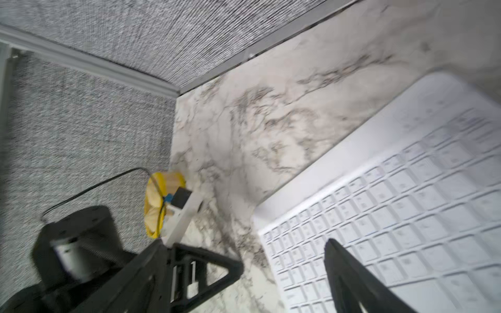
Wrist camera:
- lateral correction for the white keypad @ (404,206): right
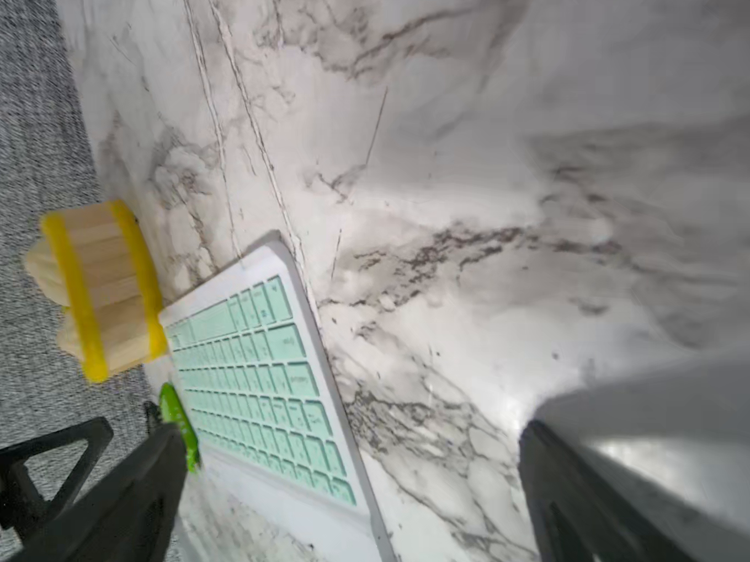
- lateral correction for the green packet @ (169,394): left
